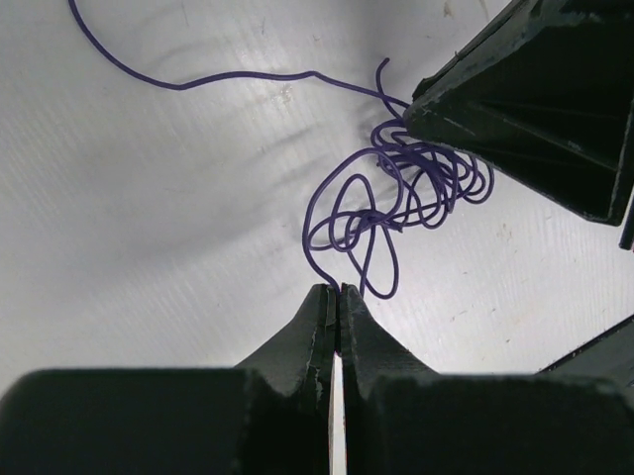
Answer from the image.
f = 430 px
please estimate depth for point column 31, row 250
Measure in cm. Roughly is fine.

17

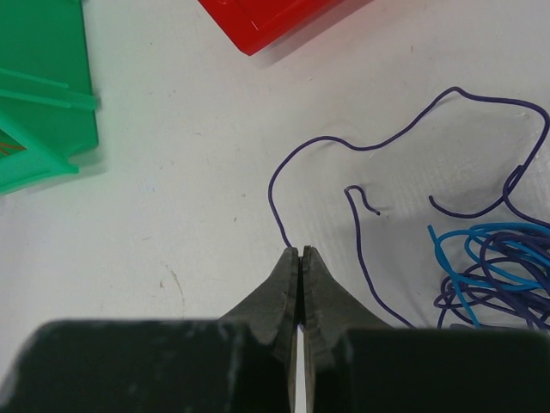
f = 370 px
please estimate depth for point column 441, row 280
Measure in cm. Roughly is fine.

17

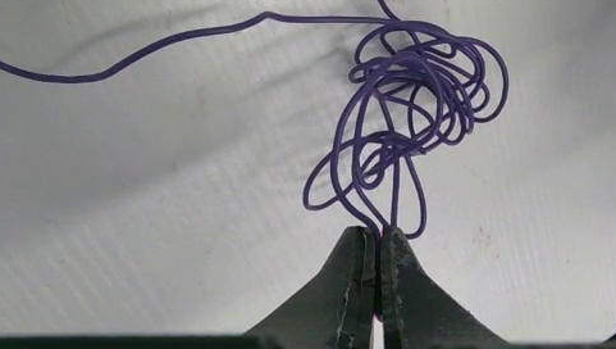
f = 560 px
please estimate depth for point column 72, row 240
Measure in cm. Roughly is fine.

20

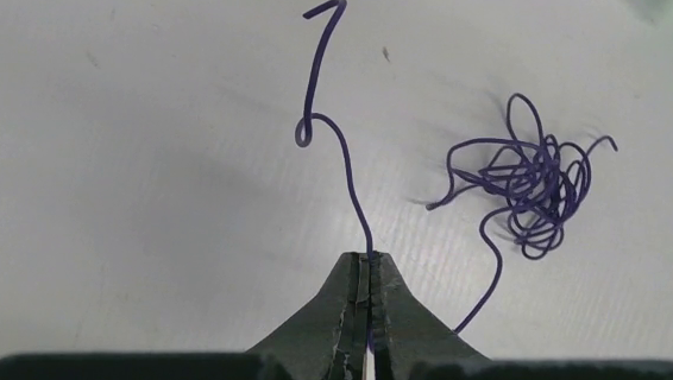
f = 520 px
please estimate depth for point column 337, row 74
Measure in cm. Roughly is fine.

25

